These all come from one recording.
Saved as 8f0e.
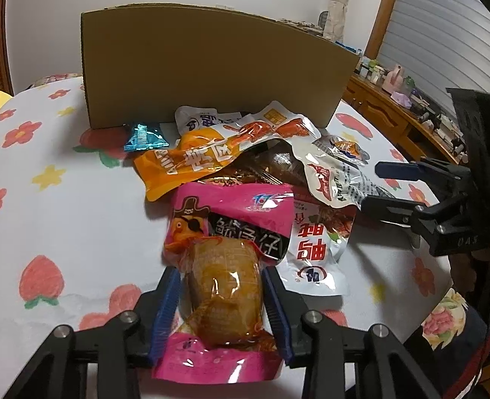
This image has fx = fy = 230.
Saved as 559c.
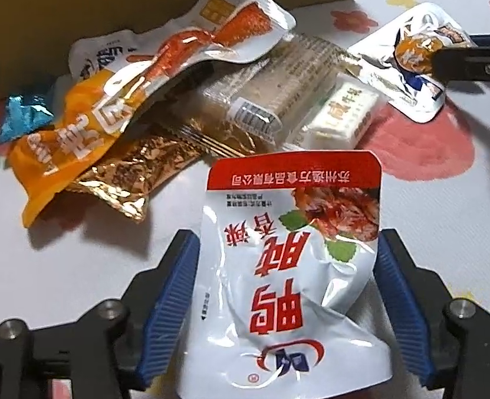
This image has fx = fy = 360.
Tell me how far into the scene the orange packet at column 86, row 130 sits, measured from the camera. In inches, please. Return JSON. {"estimate_in": 5.9}
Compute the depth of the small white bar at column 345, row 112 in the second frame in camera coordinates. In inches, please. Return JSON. {"estimate_in": 6.1}
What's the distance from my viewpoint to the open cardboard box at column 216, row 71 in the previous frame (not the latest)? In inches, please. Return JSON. {"estimate_in": 7.7}
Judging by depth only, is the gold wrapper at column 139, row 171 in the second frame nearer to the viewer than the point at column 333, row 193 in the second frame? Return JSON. {"estimate": false}
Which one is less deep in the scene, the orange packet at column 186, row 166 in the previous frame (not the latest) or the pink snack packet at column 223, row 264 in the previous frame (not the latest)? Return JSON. {"estimate": "pink snack packet"}
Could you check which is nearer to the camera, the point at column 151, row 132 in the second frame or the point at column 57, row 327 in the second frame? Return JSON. {"estimate": "point at column 57, row 327 in the second frame"}
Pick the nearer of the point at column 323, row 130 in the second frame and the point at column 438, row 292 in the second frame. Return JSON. {"estimate": "point at column 438, row 292 in the second frame"}
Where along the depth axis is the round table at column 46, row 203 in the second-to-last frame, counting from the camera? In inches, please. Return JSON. {"estimate_in": 4.8}
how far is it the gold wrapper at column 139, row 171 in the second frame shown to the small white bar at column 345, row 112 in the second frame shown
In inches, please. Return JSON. {"estimate_in": 3.7}
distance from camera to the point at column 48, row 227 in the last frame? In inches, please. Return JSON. {"estimate_in": 5.9}
